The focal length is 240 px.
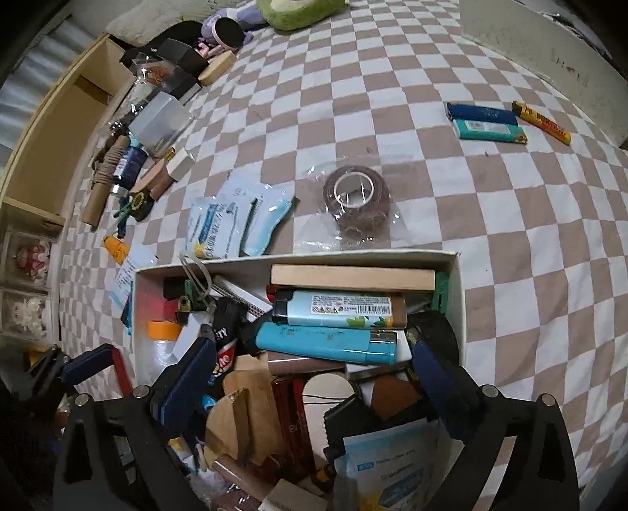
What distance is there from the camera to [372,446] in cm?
10.0

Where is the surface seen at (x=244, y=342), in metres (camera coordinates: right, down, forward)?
(-0.048, 0.059, 0.155)

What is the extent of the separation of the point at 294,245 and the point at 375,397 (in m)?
0.13

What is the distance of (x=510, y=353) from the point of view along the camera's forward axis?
0.401ft

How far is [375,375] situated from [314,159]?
7.55 inches

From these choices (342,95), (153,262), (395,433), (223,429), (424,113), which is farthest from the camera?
(153,262)

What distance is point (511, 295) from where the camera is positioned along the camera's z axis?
0.437 ft

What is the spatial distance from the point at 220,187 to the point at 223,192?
0.02 m

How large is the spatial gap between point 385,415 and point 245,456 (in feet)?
0.35

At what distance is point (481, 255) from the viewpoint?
0.15 metres

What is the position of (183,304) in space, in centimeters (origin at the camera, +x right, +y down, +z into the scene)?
(-10.4, 3.8, 17.2)

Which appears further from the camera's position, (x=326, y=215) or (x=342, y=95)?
(x=342, y=95)

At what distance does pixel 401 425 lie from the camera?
0.11 m

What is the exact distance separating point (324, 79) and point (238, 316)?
29.0 cm

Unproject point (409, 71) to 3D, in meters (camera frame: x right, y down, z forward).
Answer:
(0.113, -0.225, 0.216)

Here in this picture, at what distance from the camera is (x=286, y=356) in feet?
0.44

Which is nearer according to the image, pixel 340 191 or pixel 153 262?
pixel 340 191

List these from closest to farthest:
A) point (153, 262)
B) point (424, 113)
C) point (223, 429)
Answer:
point (223, 429)
point (424, 113)
point (153, 262)

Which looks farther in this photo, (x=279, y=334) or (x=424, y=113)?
(x=424, y=113)

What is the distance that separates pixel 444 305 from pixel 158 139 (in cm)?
45.2

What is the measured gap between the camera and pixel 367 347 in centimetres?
11.9

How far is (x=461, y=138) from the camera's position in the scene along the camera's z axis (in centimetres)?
17.7

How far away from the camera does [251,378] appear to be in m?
0.15
